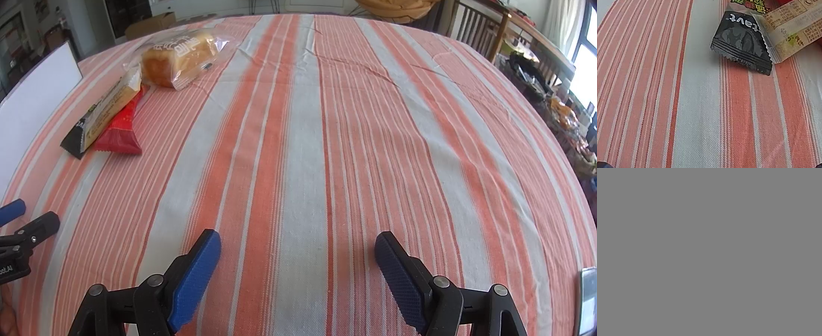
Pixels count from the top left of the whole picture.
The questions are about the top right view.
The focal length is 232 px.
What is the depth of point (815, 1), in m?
0.145
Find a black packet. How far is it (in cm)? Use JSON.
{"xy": [741, 28], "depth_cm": 15.3}
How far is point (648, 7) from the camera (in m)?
0.200
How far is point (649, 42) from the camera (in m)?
0.169
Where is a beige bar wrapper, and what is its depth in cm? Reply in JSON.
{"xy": [818, 11], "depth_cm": 14.3}
